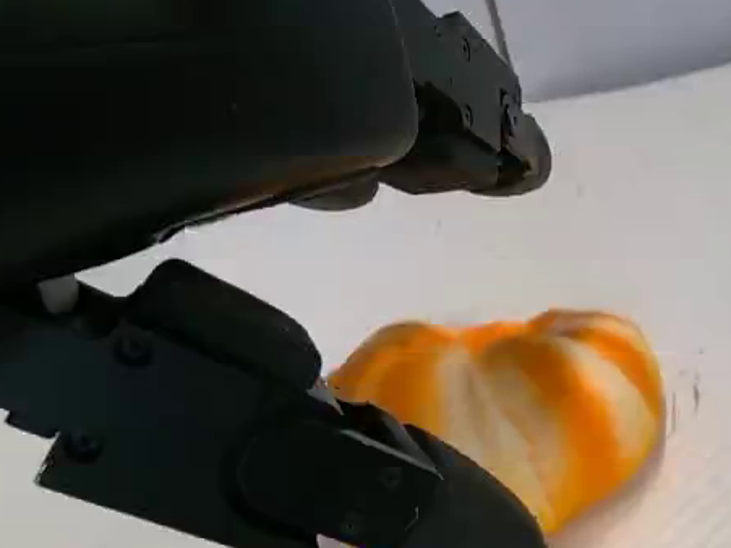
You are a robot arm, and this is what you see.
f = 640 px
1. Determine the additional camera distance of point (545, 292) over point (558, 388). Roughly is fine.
approx. 110 mm
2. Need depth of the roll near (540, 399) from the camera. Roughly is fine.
approx. 164 mm
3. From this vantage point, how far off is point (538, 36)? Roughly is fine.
approx. 445 mm
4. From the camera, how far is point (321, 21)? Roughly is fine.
approx. 77 mm
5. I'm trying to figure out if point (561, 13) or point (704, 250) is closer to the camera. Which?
point (704, 250)
